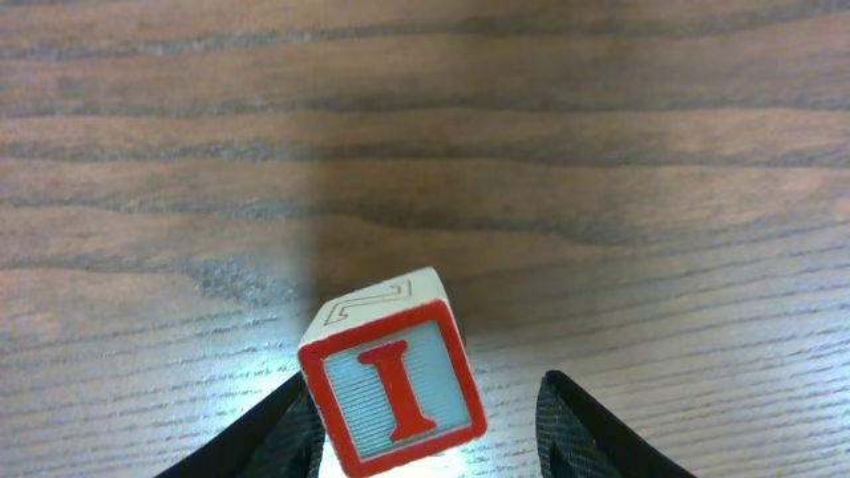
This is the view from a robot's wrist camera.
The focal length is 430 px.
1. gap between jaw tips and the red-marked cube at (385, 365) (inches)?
0.7 inches
